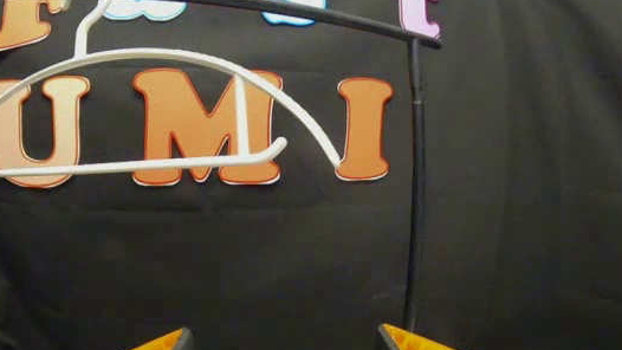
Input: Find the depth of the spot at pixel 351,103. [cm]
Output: It's 103.9 cm away.
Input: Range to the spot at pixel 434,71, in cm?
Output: It's roughly 113.2 cm from the lens.
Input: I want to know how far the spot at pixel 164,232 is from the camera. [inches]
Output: Somewhere near 36.4 in.
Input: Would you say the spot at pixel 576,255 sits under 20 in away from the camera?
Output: no
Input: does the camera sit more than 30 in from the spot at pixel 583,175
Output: yes
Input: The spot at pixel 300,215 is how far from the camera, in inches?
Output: Estimated at 40.0 in.
